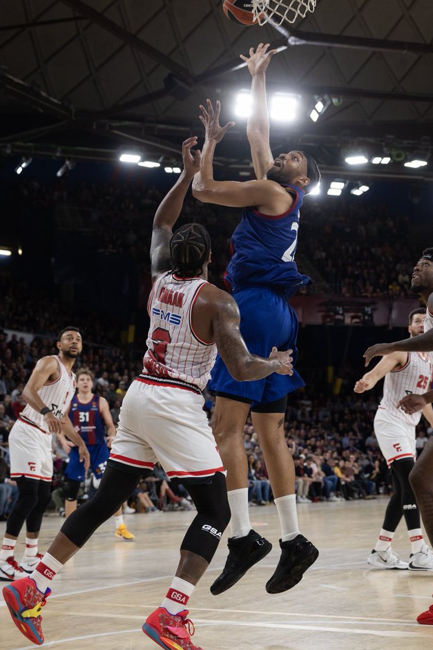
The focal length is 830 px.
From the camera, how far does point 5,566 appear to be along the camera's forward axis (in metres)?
7.79

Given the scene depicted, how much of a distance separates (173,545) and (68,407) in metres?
3.09

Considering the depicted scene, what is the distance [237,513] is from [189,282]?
5.05ft

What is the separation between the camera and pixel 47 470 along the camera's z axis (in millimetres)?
8486

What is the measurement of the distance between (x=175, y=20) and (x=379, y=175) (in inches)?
378

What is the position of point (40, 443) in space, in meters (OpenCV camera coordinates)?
(-1.80, 1.21, 8.45)

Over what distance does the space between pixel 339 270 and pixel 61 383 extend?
27286mm

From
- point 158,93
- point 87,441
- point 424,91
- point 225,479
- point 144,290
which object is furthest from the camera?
point 144,290

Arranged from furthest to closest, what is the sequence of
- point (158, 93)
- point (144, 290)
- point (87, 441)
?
point (144, 290)
point (158, 93)
point (87, 441)

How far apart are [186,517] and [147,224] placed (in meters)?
18.7

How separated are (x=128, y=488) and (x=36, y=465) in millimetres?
3858

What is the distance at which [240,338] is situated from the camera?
4500mm

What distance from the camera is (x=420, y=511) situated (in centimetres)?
551

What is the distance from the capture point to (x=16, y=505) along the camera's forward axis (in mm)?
8216

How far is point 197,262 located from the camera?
4798 millimetres

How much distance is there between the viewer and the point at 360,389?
684 cm

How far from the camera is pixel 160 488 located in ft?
64.8

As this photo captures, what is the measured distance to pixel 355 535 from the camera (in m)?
12.3

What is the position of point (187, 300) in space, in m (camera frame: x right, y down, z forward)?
(-0.16, -0.14, 4.66)

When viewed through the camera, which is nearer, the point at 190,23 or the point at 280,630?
the point at 280,630

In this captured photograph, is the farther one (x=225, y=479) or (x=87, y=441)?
(x=87, y=441)

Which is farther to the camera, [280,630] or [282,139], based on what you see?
[282,139]

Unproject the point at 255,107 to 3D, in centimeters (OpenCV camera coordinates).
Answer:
(28, -153, 576)
